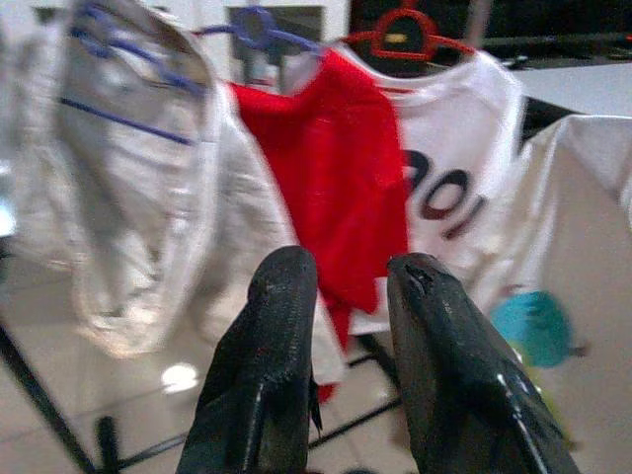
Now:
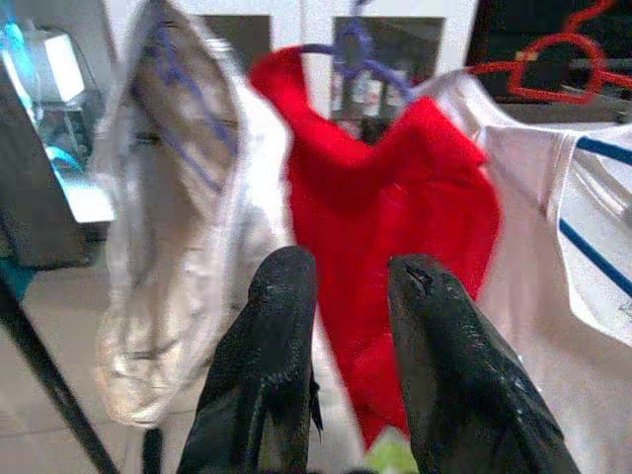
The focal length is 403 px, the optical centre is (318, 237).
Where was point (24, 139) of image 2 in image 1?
out of view
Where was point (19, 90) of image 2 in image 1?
out of view
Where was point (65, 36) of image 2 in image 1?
out of view
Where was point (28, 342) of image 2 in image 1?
out of view
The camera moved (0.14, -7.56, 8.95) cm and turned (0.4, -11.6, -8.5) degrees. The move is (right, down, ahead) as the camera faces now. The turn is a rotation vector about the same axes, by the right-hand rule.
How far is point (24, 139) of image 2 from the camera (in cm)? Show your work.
Match in image 1: out of view, so can't triangulate
Depth by eye ≈ 101.3 cm
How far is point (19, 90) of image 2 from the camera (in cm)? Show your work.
Match in image 1: out of view, so can't triangulate
Depth by eye ≈ 103.4 cm
